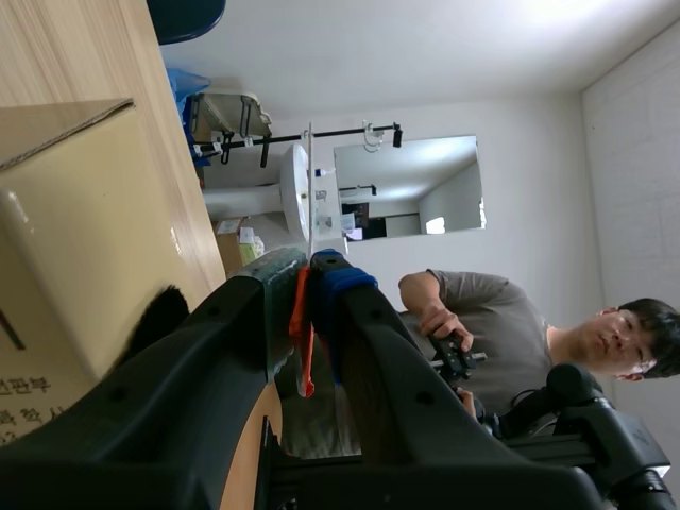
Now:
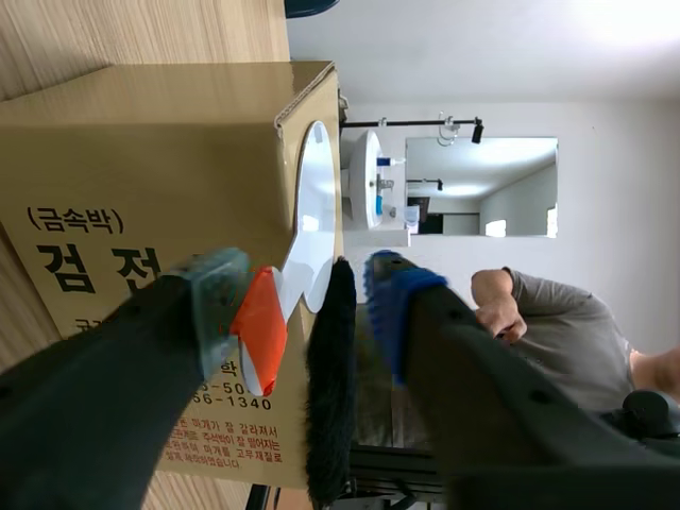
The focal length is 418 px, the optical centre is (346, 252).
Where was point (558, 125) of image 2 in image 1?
[475, 123]
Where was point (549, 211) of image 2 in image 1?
[480, 205]
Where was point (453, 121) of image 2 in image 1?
[372, 128]
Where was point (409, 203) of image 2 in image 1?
[345, 211]
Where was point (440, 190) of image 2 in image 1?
[375, 195]
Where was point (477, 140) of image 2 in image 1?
[398, 144]
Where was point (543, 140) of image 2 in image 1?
[463, 139]
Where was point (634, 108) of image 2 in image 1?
[541, 102]
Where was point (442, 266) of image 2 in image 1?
[384, 269]
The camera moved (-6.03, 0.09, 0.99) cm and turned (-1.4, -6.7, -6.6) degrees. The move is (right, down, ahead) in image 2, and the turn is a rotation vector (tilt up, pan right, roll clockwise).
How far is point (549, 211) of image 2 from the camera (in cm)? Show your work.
In image 1: (480, 205)
Lens distortion: small
With the camera's turn undone = (480, 205) rotated by (1.4, 6.7, 6.6) degrees = (542, 212)
Shift in x = 542 - 549 = -7 px, too small to triangulate
Estimated depth ≈ 243.3 cm
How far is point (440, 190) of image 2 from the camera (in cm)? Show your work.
In image 1: (375, 195)
Lens distortion: small
With the camera's turn undone = (375, 195) rotated by (1.4, 6.7, 6.6) degrees = (432, 190)
Shift in x = 432 - 440 = -8 px, too small to triangulate
Estimated depth ≈ 261.9 cm
